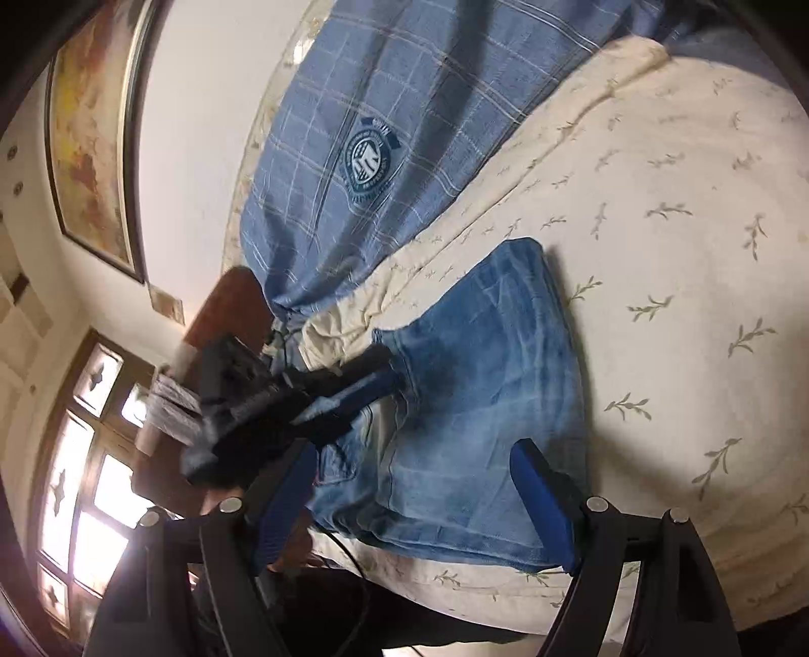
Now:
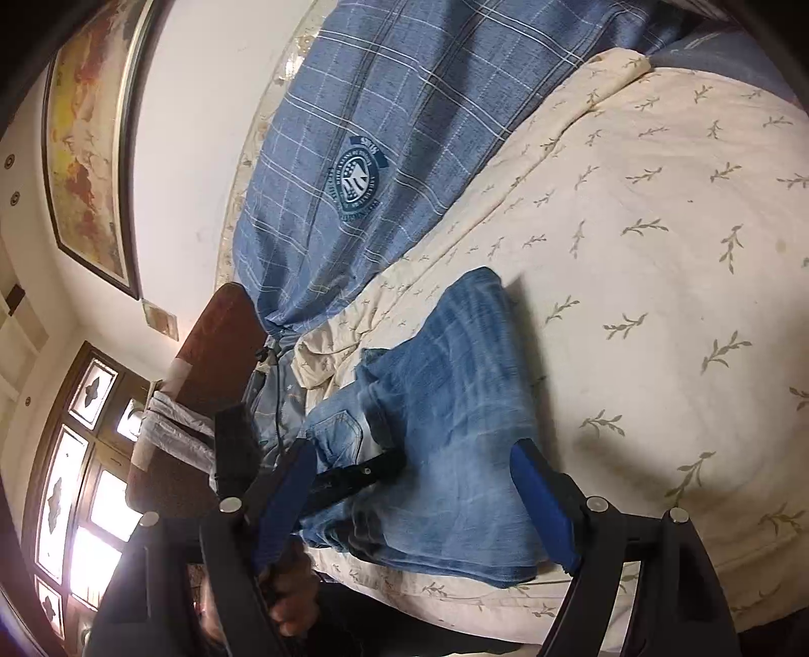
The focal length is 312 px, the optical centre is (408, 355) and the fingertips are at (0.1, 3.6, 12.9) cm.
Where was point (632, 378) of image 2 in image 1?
[659, 361]
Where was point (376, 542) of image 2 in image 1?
[388, 525]
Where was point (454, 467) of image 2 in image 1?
[480, 447]
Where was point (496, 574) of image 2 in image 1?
[526, 556]
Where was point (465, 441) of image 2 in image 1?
[494, 417]
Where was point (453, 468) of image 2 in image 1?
[478, 448]
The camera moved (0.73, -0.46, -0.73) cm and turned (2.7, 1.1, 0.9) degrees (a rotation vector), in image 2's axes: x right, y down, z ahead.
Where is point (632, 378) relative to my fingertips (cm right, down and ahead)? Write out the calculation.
Same point in image 1: (659, 361)
Lens distortion: too large to triangulate
Depth: about 11.3 cm
Right of the camera: about 10.0 cm
Down from the camera: about 1.1 cm
From the fingertips = (right, down, depth) - fingertips = (10.0, 1.1, 11.3) - (0.1, 3.6, 12.9) = (9.9, -2.5, -1.6) cm
Between the fingers? no
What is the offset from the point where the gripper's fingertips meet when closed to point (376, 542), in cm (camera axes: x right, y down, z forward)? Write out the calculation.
Same point in image 1: (388, 525)
Lens distortion: too large to triangulate
Depth: about 20.8 cm
Right of the camera: about -2.5 cm
Down from the camera: about 14.4 cm
From the fingertips = (right, down, depth) - fingertips = (-2.5, 14.4, 20.8) - (0.1, 3.6, 12.9) = (-2.6, 10.8, 7.9) cm
Between the fingers? no
